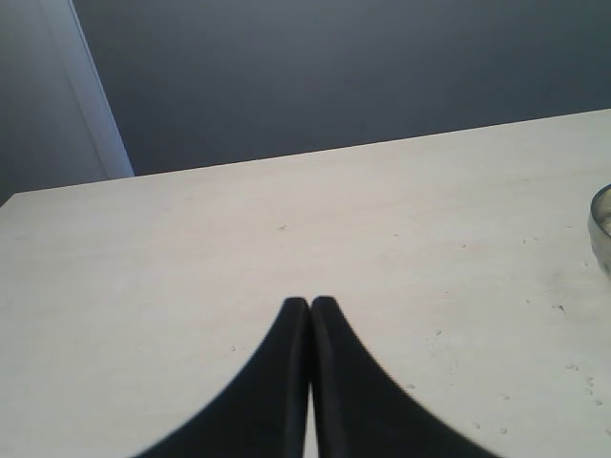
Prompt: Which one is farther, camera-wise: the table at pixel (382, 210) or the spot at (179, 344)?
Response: table at pixel (382, 210)

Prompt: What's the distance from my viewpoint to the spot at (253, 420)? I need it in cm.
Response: 6.6

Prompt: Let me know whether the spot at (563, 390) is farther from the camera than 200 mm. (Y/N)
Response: Y.

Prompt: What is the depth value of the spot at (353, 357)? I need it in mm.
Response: 87

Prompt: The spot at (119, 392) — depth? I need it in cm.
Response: 36.0

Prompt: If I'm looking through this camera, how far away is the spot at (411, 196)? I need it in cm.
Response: 55.9

